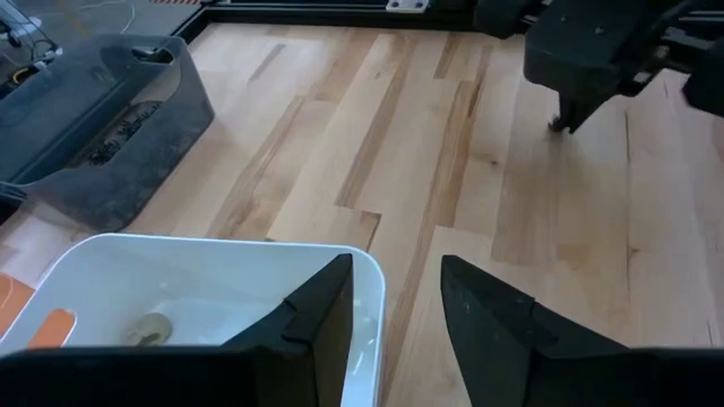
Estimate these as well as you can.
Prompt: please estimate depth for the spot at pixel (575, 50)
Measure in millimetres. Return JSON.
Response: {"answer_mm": 187}

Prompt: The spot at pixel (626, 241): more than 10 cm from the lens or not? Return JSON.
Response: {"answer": true}

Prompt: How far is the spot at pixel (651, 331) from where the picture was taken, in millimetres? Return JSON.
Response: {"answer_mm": 218}

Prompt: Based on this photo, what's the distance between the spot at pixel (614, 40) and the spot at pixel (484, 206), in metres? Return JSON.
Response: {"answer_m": 0.138}

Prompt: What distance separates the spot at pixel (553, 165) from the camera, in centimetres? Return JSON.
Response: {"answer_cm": 30.2}

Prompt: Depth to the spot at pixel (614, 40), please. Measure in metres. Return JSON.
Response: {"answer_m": 0.183}

